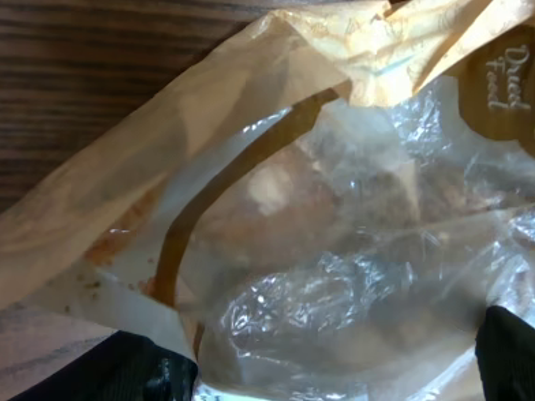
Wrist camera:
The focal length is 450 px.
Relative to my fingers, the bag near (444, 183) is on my right.
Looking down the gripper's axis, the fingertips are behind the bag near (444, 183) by 0.024 m.
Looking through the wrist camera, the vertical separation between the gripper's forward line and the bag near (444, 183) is 0.022 m up.
